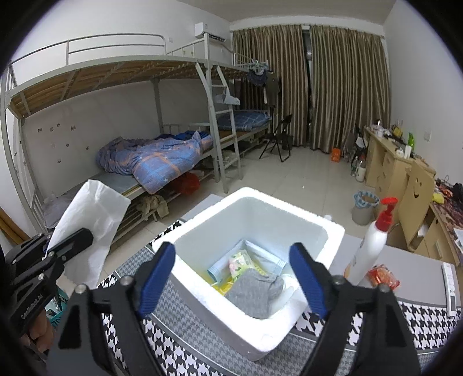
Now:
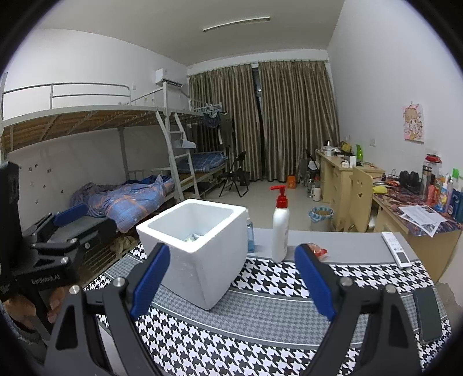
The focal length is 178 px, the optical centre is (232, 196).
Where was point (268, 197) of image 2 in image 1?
[310, 166]
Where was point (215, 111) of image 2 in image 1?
[261, 69]
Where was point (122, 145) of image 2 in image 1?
[157, 98]
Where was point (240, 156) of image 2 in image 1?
[285, 119]
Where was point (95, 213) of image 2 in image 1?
[121, 170]
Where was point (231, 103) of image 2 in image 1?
[279, 62]
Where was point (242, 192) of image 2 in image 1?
[283, 157]
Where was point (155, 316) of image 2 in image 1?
[179, 357]
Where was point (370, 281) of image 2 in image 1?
[424, 329]
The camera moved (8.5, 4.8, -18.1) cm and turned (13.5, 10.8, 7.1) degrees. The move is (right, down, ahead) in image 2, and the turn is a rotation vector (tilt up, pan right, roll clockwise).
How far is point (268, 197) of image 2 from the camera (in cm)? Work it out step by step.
Same point in image 1: (310, 166)
Lens distortion: too large to triangulate
Depth by eye ~ 301.4 cm
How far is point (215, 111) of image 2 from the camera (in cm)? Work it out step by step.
Same point in image 1: (261, 69)
Lens distortion: too large to triangulate
Depth by eye ~ 293.6 cm
